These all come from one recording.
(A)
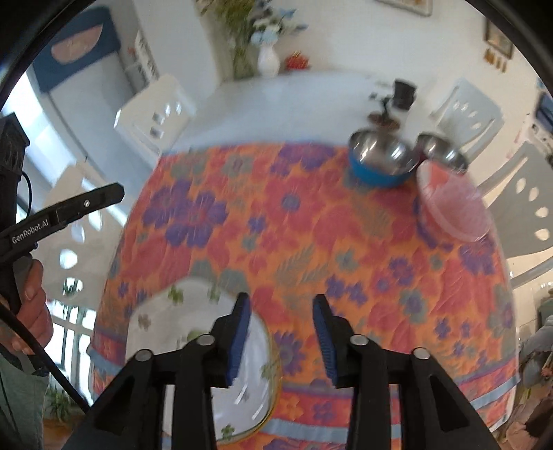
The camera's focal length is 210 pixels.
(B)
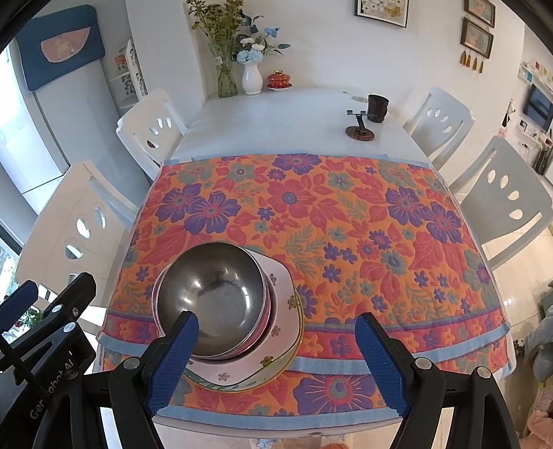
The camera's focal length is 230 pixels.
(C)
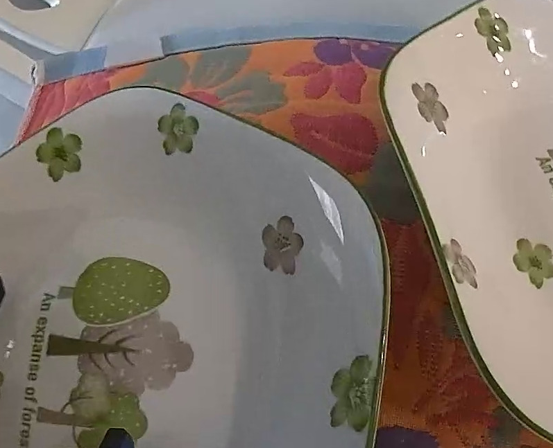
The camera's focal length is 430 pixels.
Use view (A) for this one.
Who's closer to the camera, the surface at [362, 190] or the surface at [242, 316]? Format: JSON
{"value": "surface at [242, 316]"}
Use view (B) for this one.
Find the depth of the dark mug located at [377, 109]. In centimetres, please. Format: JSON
{"value_cm": 68.9}
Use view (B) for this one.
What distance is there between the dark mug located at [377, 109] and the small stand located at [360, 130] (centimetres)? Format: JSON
{"value_cm": 15.2}
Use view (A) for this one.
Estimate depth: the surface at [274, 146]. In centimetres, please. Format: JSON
{"value_cm": 40.1}
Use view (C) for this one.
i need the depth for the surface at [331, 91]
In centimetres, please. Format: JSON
{"value_cm": 18.5}
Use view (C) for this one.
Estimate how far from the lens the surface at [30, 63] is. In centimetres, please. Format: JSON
{"value_cm": 30.2}
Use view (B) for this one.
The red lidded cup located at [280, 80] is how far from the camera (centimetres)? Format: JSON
{"value_cm": 90.9}
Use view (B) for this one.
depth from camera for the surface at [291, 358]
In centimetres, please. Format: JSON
{"value_cm": 24.3}
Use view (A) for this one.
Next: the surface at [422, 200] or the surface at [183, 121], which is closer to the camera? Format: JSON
{"value": "surface at [422, 200]"}
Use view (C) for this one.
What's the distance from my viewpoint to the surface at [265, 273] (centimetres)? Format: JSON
{"value_cm": 13.3}
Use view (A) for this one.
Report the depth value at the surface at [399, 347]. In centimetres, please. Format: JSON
{"value_cm": 20.5}
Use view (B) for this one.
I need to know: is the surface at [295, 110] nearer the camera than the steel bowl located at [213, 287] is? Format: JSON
{"value": false}
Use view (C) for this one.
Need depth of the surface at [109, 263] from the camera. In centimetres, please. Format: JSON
{"value_cm": 15.8}
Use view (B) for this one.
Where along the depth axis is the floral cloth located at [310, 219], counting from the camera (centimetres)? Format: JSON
{"value_cm": 42.6}
